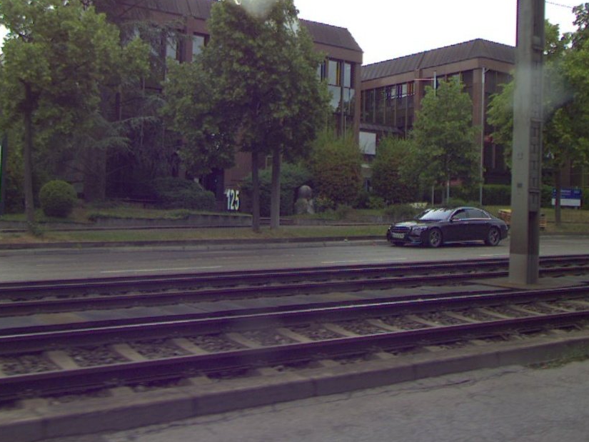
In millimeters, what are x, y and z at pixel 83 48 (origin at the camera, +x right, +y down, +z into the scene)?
(-6200, -4882, 19899)

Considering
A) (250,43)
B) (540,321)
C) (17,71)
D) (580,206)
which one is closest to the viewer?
(540,321)

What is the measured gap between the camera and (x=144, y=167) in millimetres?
40392

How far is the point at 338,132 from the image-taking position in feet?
130

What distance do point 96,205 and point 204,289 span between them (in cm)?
2034

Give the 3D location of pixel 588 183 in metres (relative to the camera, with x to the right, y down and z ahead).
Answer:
(20.19, -2.55, 52.14)

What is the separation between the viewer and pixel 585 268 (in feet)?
48.0

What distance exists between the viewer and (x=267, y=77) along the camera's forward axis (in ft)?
79.6

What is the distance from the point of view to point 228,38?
2432 cm

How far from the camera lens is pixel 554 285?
11.3m

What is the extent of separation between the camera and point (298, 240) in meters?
25.7

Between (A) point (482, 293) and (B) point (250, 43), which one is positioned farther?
(B) point (250, 43)

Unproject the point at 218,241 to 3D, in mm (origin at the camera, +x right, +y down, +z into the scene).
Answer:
(-2618, 661, 23658)

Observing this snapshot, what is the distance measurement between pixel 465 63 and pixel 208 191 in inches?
935

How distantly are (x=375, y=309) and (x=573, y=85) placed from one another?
29995 mm

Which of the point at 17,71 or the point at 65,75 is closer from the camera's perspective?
the point at 17,71

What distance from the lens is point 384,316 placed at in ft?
28.6

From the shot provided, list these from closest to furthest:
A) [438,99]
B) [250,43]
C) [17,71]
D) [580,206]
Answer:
1. [17,71]
2. [250,43]
3. [438,99]
4. [580,206]

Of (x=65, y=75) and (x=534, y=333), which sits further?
(x=65, y=75)

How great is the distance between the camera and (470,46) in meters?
49.8

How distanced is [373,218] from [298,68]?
12.0 m

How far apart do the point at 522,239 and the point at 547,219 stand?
26.2 metres

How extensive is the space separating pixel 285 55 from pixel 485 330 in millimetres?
18323
